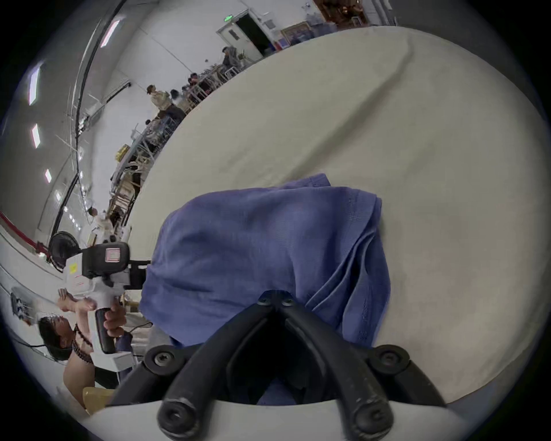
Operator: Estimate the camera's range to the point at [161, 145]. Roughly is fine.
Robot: ~540 cm
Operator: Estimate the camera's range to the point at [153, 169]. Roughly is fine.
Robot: ~89 cm
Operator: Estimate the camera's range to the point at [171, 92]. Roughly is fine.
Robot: ~325 cm
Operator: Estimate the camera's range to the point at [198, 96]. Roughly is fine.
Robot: ~385 cm
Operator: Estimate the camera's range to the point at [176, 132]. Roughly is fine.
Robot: ~101 cm
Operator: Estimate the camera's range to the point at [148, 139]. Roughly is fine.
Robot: ~488 cm
